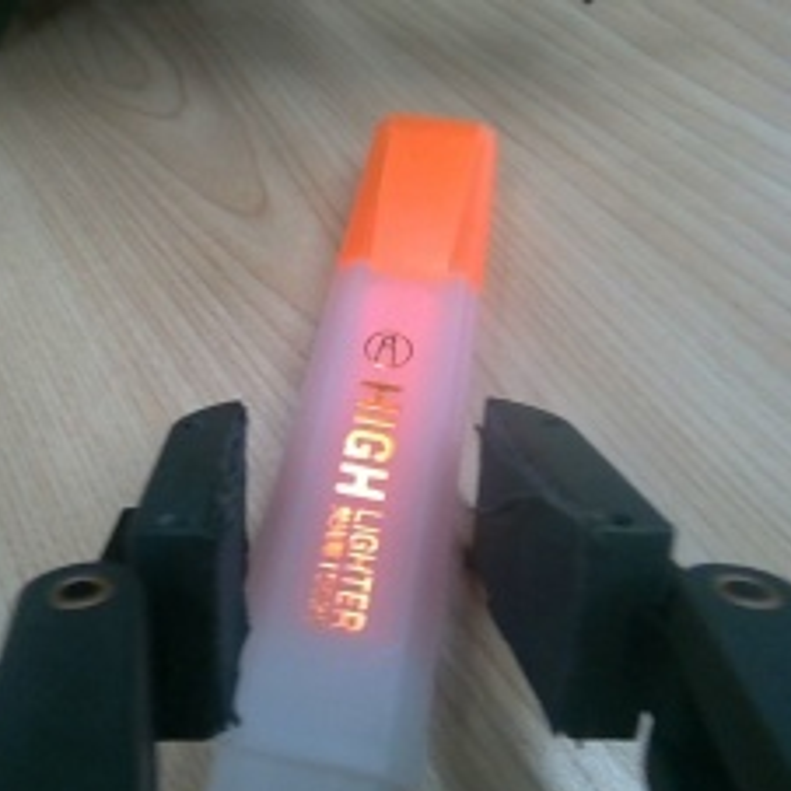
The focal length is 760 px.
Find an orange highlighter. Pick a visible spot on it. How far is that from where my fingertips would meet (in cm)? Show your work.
Where the fingertips would meet: pixel (359, 463), depth ≈ 11.2 cm
Orange highlighter: pixel (320, 761), depth ≈ 8.1 cm
Ahead = object depth - fingertip depth = 8.1 - 11.2 = -3.1 cm
Right of the fingertips ≈ -0.7 cm
Down from the fingertips ≈ 3.0 cm
Straight-line distance = √(ahead² + right² + down²) = √((-3.1)² + (-0.7)² + 3.0²) = 4.4 cm
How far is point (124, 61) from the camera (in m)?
0.176
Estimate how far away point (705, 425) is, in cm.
11.9
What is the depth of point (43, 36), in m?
0.183
